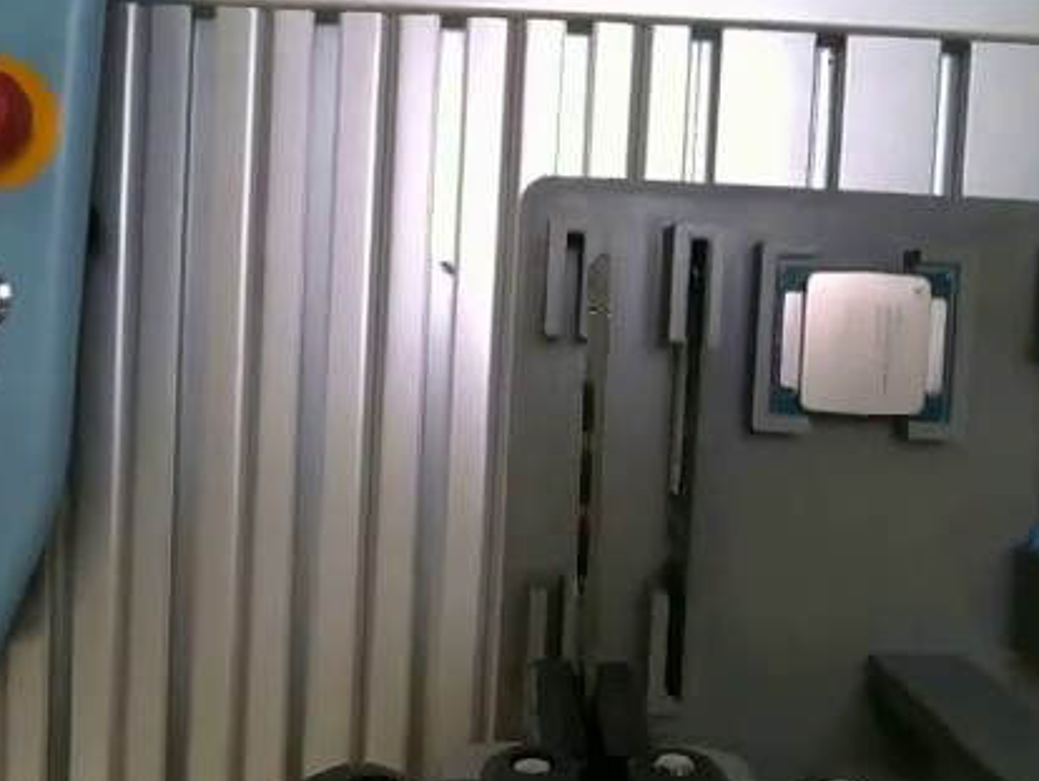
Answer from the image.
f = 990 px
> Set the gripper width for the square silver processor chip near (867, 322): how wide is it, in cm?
4 cm
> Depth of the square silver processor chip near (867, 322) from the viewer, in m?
0.29 m
